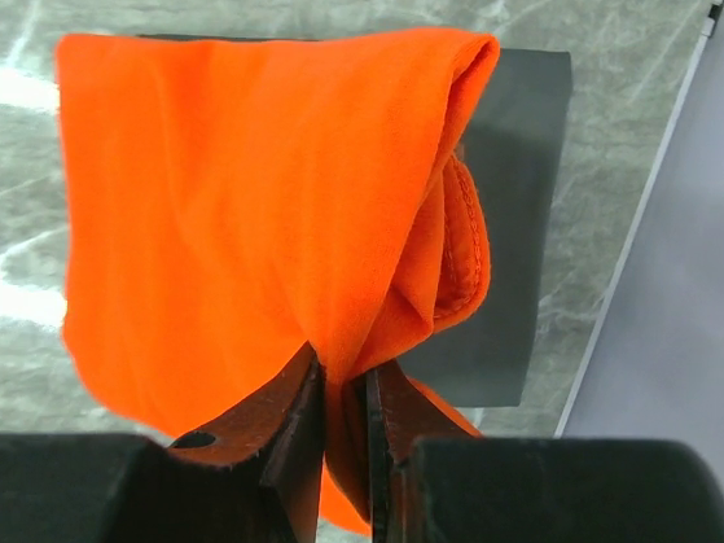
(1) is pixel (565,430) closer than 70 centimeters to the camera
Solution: Yes.
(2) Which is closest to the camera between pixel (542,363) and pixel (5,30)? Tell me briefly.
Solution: Looks like pixel (5,30).
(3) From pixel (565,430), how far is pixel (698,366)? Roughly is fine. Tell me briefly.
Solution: roughly 10 centimeters
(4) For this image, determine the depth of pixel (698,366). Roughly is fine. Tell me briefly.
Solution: Roughly 28 centimeters.
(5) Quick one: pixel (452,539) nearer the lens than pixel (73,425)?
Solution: Yes.
